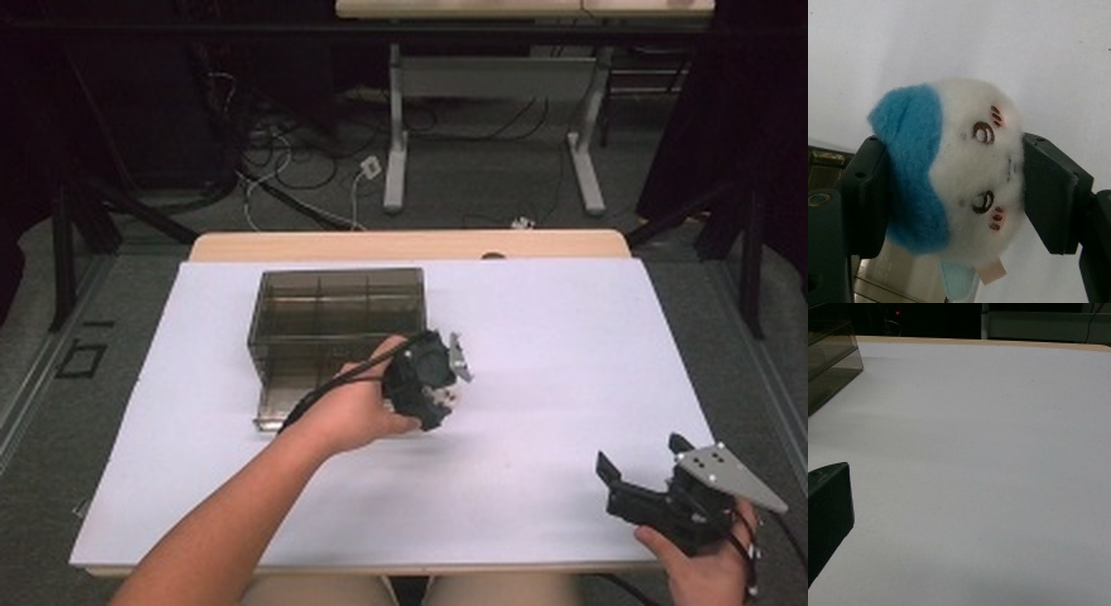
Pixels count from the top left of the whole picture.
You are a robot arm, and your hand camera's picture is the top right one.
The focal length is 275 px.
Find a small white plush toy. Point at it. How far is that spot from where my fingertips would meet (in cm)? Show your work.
Where the fingertips would meet: pixel (961, 156), depth: about 11.2 cm
Small white plush toy: pixel (954, 173), depth: about 7.2 cm
Forward = object depth - fingertip depth = 7.2 - 11.2 = -4.0 cm
Right of the fingertips: about -0.5 cm
Down from the fingertips: about 0.4 cm
Straight-line distance = sqrt(forward^2 + right^2 + down^2) = sqrt((-4.0)^2 + (-0.5)^2 + 0.4^2) = 4.1 cm
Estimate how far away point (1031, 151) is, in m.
0.082
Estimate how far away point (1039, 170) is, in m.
0.079
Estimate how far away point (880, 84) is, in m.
0.200
